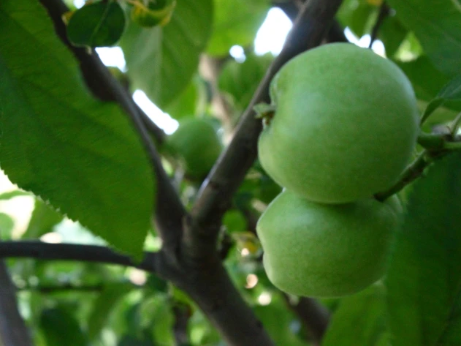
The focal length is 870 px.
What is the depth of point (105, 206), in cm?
33.6
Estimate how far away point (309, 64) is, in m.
0.299
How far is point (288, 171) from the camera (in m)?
0.301
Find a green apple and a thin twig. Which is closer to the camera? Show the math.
Green apple: at (339, 123), depth ≈ 28.7 cm
Thin twig: at (407, 175), depth ≈ 32.1 cm
Comparison: 28.7 < 32.1
Closer to the camera: green apple
